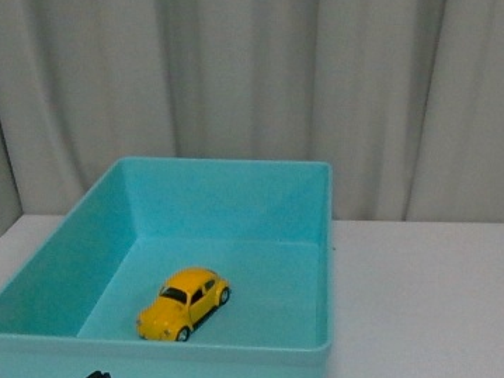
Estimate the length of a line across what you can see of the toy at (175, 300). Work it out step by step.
Real span ≈ 4.7 cm
Opposite edges: (162, 287), (198, 324)
Span in pixels = √((198 − 162)² + (324 − 287)²) = 52 px
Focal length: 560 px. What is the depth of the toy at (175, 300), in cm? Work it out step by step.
Distance from the camera = focal length × real span / span in pixels = 560 × 4.7 / 52 = 50.6 cm
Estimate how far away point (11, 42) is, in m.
0.583
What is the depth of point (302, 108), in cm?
62.4
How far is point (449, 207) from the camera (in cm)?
68.0
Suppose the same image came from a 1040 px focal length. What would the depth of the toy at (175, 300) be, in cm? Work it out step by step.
Distance from the camera = focal length × real span / span in pixels = 1040 × 4.7 / 52 = 94.0 cm
